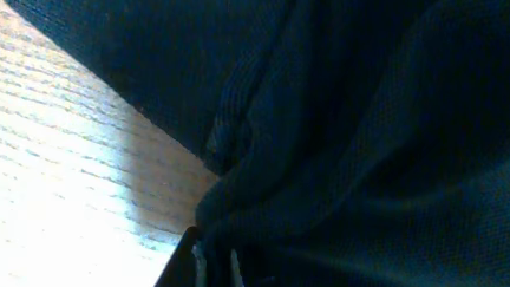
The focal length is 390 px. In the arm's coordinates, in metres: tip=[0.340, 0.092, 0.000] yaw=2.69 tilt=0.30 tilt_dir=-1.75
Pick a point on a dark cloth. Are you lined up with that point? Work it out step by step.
Dark cloth: pixel (346, 39)
Going straight down, the gripper lands at: (218, 228)
Gap right in the image ≈ 0.031 m
Gap up in the image ≈ 0.052 m
Image right, in the arm's axes = (cos(yaw), sin(yaw)) = (cos(2.69), sin(2.69)) = (-0.900, 0.436)
Image up, in the arm's axes = (-sin(yaw), cos(yaw)) = (-0.436, -0.900)
Move = gap right × image right + gap up × image up = 0.031 × (-0.900, 0.436) + 0.052 × (-0.436, -0.900) = (-0.051, -0.033) m
Goal = tip + move = (0.340, 0.092) + (-0.051, -0.033) = (0.289, 0.059) m
Length of the move = √((-0.051)² + (-0.033)²) = 0.061 m
Lined up (within 0.02 m)? 0.061 ≥ 0.02, so no
